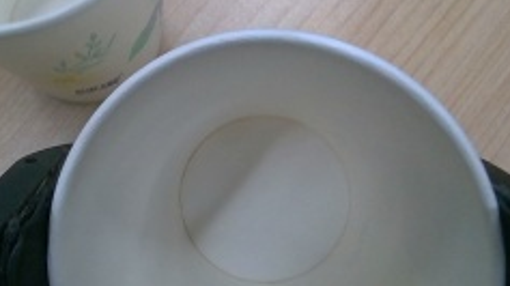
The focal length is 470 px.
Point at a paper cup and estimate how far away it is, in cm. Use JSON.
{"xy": [278, 233], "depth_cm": 13.1}
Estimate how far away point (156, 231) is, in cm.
11.3
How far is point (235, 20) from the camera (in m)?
0.163
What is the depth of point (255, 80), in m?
0.092
